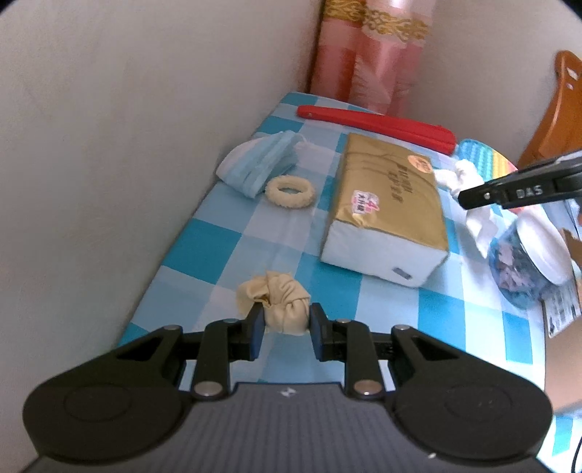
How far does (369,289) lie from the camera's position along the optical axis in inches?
8.75

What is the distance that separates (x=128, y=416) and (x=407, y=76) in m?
0.713

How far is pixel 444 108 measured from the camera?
924 mm

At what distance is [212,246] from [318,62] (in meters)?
0.530

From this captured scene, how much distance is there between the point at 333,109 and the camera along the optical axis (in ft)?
1.305

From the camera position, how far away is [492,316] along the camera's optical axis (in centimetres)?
21.5

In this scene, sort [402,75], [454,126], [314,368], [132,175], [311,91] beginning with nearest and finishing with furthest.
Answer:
[132,175]
[314,368]
[402,75]
[311,91]
[454,126]

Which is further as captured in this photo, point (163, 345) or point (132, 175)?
point (132, 175)

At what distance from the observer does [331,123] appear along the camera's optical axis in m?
0.392

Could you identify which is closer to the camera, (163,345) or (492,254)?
(163,345)

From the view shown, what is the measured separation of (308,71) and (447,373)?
651 millimetres

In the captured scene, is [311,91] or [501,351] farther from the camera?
[311,91]

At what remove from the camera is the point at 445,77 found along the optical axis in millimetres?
821

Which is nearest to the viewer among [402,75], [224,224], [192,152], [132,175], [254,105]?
[132,175]

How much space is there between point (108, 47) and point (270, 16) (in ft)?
0.796

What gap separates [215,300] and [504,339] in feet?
0.926

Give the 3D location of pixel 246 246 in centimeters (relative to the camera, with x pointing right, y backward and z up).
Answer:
(-3.6, -23.6, -0.2)

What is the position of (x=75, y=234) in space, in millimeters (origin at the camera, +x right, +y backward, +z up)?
(-114, -112, 5)

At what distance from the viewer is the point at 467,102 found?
85.4 centimetres

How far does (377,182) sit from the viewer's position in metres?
0.211

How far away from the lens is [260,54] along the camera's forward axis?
26.6 cm

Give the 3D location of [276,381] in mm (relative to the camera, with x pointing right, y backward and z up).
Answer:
(-8, -169, -94)

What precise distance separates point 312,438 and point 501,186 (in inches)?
7.55
